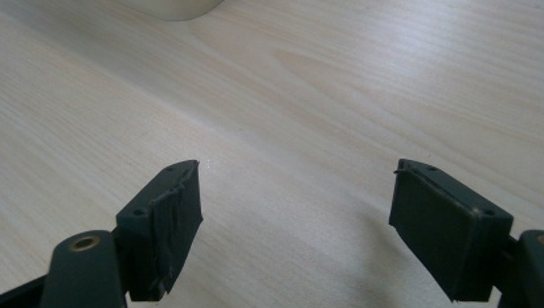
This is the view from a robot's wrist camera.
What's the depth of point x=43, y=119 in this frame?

0.150m.

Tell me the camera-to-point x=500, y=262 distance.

0.064m.

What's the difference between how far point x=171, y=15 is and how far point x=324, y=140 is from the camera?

0.047m.

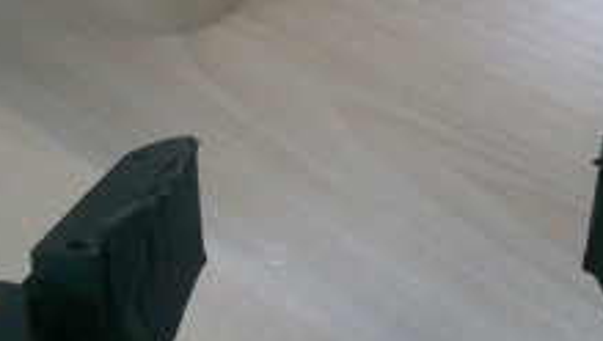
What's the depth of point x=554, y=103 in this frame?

0.187m.

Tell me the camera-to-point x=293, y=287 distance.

0.164m.

